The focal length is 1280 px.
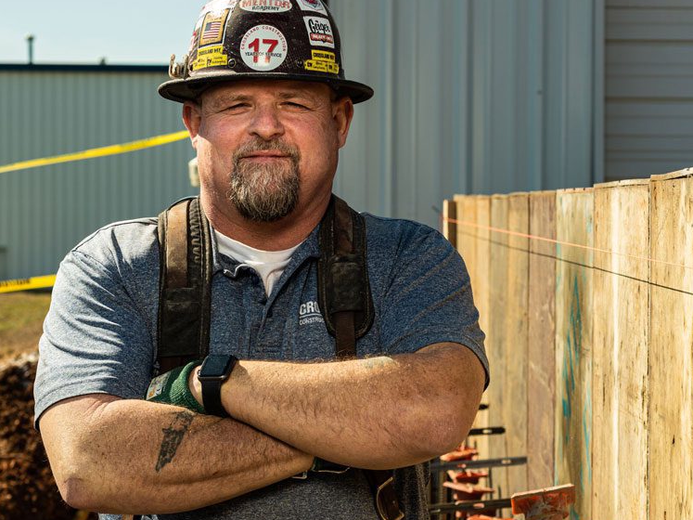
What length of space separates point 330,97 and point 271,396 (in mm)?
811

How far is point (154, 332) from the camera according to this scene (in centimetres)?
282

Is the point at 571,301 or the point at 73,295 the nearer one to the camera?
the point at 73,295

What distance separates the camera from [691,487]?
2468 mm

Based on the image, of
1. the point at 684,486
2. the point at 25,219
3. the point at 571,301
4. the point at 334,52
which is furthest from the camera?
the point at 25,219

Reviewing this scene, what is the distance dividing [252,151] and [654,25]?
406cm

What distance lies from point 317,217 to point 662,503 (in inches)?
39.2

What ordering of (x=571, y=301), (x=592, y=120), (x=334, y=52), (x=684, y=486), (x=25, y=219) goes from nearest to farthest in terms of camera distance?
1. (x=684, y=486)
2. (x=334, y=52)
3. (x=571, y=301)
4. (x=592, y=120)
5. (x=25, y=219)

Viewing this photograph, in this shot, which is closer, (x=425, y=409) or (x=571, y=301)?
(x=425, y=409)

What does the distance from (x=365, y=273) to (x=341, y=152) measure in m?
3.63

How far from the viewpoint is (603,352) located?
330cm

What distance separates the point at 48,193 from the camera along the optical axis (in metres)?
33.4

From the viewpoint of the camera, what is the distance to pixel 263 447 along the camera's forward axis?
2.56 metres

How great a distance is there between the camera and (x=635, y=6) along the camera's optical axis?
6.43 m

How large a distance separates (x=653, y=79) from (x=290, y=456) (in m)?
4.40

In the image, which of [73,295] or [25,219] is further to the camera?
[25,219]

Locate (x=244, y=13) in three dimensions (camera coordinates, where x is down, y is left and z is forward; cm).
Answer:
(-55, 23, 291)

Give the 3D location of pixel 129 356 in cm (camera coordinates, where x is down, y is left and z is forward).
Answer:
(20, 46, 274)

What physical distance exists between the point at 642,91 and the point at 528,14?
28.5 inches

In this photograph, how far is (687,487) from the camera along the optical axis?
2494 mm

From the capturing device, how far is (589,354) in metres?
3.47

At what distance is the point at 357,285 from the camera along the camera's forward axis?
9.20 feet

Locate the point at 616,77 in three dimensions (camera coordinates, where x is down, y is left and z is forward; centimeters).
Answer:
(-92, -137, 647)
